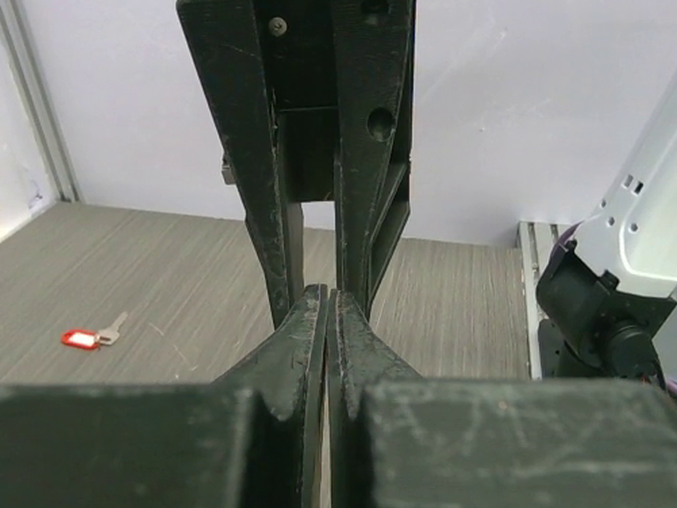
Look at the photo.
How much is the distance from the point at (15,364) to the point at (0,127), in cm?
39.6cm
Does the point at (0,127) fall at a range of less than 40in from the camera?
Yes
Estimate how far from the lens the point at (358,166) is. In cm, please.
16.2cm
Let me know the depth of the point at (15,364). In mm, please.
539mm
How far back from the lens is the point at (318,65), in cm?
17.1cm
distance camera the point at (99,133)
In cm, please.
80.9cm
